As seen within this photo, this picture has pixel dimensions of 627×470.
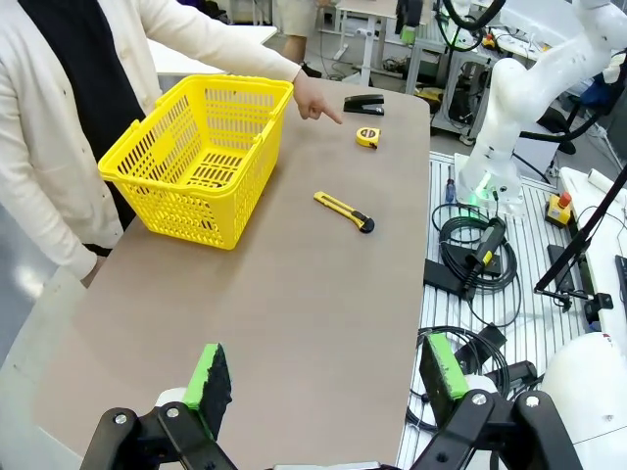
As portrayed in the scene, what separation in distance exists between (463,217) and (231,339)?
27.30 inches

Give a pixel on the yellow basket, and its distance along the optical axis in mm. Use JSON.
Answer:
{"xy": [197, 158], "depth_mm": 794}

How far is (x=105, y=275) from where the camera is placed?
59.7 cm

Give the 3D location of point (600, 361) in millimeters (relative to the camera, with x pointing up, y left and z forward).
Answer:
(-135, -316, 278)

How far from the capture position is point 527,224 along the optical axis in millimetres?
920

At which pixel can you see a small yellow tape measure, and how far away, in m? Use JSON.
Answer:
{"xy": [367, 137], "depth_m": 0.857}

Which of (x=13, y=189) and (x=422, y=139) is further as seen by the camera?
(x=422, y=139)

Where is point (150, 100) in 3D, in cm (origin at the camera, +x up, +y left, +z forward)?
(30.9, 36.1, 69.8)

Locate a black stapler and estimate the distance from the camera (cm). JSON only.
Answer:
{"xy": [362, 104], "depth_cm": 95.7}

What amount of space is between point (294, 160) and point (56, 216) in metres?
0.537

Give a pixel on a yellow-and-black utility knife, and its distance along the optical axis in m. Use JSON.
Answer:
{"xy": [343, 210], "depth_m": 0.711}

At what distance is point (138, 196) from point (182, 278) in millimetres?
167

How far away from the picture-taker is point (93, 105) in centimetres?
54.9

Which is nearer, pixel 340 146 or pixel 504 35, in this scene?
pixel 340 146

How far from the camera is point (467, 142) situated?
7.957 ft

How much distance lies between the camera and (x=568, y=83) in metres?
0.585

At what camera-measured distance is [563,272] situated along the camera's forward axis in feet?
2.545

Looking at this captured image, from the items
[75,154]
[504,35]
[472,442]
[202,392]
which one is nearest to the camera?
[472,442]

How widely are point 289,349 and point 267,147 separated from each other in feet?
1.207

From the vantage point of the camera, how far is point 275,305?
0.584 metres

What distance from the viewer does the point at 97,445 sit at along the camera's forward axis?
0.073 metres
